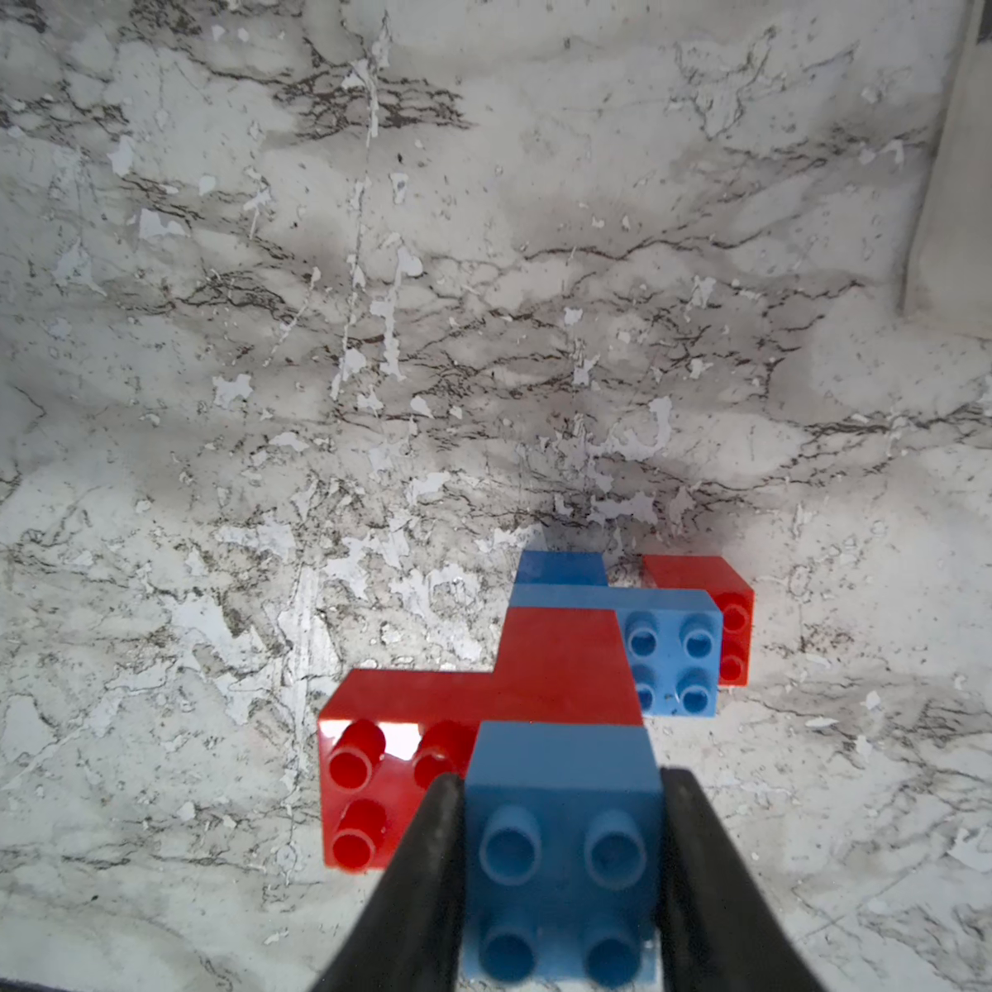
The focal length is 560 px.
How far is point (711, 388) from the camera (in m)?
0.21
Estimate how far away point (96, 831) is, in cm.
24.4
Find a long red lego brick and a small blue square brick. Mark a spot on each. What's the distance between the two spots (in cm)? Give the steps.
Long red lego brick: at (706, 573), depth ~ 20.7 cm
Small blue square brick: at (546, 566), depth ~ 20.9 cm
Difference across the image ~ 5.9 cm
Depth difference = 20.9 - 20.7 = 0.2 cm
Distance = sqrt(difference across the image**2 + depth difference**2) = sqrt(5.9**2 + 0.2**2) = 5.9 cm
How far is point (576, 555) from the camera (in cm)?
21.8
